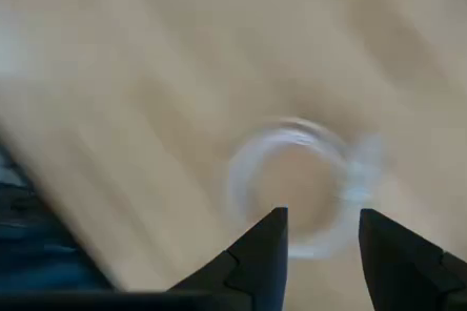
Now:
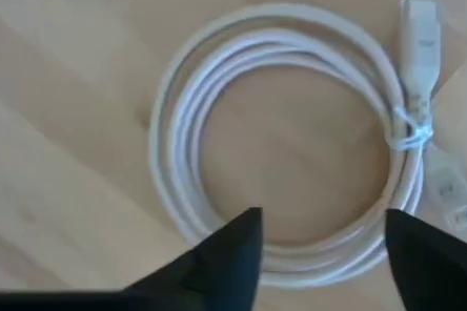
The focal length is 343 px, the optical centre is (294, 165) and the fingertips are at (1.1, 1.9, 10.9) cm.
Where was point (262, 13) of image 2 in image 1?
[290, 121]
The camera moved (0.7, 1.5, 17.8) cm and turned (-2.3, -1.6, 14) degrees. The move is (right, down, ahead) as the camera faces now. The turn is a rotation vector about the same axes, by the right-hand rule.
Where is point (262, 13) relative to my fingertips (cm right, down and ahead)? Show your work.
Match in image 1: (290, 121)
Lens distortion: small
Corrected for the turn = (290, 121) rotated by (2.3, 1.6, -14) degrees = (287, 108)
Parallax in y = 108 − 13 = 95 px
Pixels from centre = 108 − 165 = -57 px
Depth = (focal length × move down − pixels from centre × move ahead) ÷ parallax = (343 × 1.5 − (-57) × 17.8) ÷ 95 = (514.5 − (-1014.6)) ÷ 95 = 1529.1 ÷ 95 = 16.1 cm
Right of the camera = (x − centre x) × depth ÷ focal length = (262 − 294) × 16.1 ÷ 343 = -1.5 cm
Down from the camera = (y − centre y) × depth ÷ focal length = (13 − 165) × 16.1 ÷ 343 = -7.1 cm
Offset = (right, down, depth) − fingertips = (-1.5, -7.1, 16.1) − (1.1, 1.9, 10.9) = (-2.6, -9.0, 5.2) cm
If I closed now, would that point be between the fingertips? no
